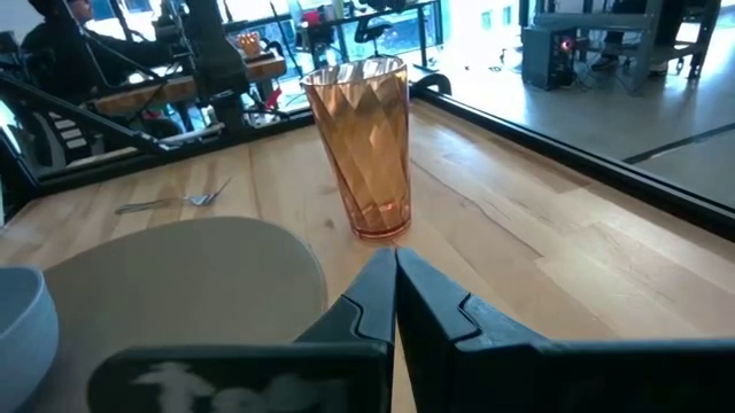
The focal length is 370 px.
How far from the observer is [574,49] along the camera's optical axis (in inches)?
124.28

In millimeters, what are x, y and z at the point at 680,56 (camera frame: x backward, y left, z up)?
(-2864, -2432, 1141)

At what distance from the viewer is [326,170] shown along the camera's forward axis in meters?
0.536

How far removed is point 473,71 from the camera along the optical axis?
4231 mm

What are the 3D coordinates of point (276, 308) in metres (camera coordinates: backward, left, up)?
(-0.310, 0.074, -0.086)

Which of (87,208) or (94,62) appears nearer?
(87,208)

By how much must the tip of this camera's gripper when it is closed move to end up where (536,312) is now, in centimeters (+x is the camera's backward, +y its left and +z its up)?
(-15.4, -11.0, -5.8)

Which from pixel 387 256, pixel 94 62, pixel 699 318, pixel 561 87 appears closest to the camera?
pixel 387 256

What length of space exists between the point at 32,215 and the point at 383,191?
1.921ft

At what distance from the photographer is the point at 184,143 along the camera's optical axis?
68.6 centimetres

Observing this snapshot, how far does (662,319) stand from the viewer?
9.49 inches

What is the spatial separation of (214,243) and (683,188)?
0.464 meters

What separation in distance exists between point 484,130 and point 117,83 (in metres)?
1.712

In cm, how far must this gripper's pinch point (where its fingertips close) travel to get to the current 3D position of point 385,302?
3.7

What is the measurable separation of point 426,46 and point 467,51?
53.1 centimetres

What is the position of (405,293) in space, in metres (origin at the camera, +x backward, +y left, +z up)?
(-0.087, -0.009, -0.021)

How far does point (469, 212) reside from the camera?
0.383m

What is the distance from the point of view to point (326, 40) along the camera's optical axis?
429.7cm

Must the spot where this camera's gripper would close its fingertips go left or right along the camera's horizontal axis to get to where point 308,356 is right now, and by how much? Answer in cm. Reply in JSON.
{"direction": "left", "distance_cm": 1.6}

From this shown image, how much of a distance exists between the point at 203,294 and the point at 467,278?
0.235m

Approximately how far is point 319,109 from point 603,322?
0.259m

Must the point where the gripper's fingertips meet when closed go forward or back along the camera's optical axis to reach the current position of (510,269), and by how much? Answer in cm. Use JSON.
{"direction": "forward", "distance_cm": 19.6}

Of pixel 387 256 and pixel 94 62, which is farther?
pixel 94 62

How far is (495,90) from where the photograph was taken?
3.576m

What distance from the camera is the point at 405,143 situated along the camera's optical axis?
1.115 ft

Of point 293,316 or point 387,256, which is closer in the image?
point 387,256

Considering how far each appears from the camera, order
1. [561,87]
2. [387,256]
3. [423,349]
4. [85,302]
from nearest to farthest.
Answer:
[423,349], [387,256], [85,302], [561,87]
